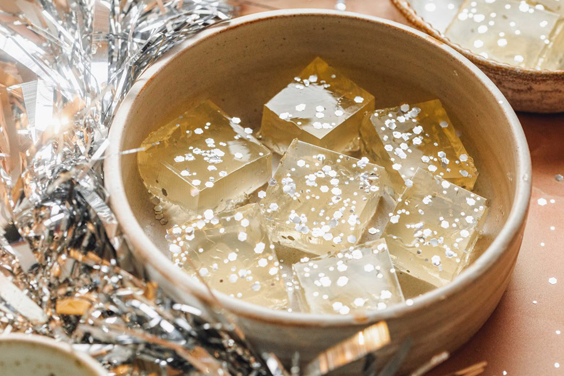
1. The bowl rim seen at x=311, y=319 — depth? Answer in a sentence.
It's roughly 29.5 centimetres from the lens.
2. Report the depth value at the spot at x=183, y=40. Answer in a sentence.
It's roughly 37.1 centimetres from the lens.
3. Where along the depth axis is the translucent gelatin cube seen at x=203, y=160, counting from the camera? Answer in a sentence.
It's roughly 37.1 centimetres from the lens.
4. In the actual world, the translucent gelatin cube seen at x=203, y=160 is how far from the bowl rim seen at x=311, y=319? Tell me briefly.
Just about 10.1 centimetres.
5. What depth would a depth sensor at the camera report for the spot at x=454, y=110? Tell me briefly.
38.1 centimetres.
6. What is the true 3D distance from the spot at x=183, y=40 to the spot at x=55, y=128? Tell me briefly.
Looks like 6.1 centimetres.
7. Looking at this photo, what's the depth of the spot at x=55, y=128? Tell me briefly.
Maybe 35.7 centimetres.
